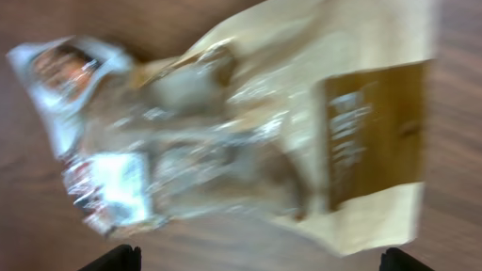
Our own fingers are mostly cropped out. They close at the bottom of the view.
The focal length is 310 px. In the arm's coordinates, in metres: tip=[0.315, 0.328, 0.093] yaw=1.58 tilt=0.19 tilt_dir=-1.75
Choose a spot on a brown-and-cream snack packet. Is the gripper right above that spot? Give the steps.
Brown-and-cream snack packet: pixel (332, 43)
Going straight down, the gripper lands at: (288, 161)
Offset right in the image ≈ 0.019 m
Offset up in the image ≈ 0.060 m
Image right, in the arm's axes = (cos(yaw), sin(yaw)) = (cos(1.58), sin(1.58)) = (-0.009, 1.000)
Image up, in the arm's axes = (-sin(yaw), cos(yaw)) = (-1.000, -0.009)
Move = offset right × image right + offset up × image up = 0.019 × (-0.009, 1.000) + 0.060 × (-1.000, -0.009) = (-0.060, 0.018) m
Goal = tip + move = (0.315, 0.328) + (-0.060, 0.018) = (0.255, 0.346) m
Length of the move = √((-0.060)² + 0.018²) = 0.063 m
Lined up (within 0.02 m)? 0.063 ≥ 0.02, so no
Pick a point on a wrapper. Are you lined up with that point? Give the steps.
Wrapper: pixel (263, 126)
Going straight down, the gripper lands at: (288, 161)
Offset right in the image ≈ -0.014 m
Offset up in the image ≈ 0.019 m
Image right, in the arm's axes = (cos(yaw), sin(yaw)) = (cos(1.58), sin(1.58)) = (-0.009, 1.000)
Image up, in the arm's axes = (-sin(yaw), cos(yaw)) = (-1.000, -0.009)
Move = offset right × image right + offset up × image up = -0.014 × (-0.009, 1.000) + 0.019 × (-1.000, -0.009) = (-0.019, -0.014) m
Goal = tip + move = (0.315, 0.328) + (-0.019, -0.014) = (0.296, 0.314) m
Length of the move = √((-0.019)² + (-0.014)²) = 0.024 m
Lined up (within 0.02 m)? 0.024 ≥ 0.02, so no
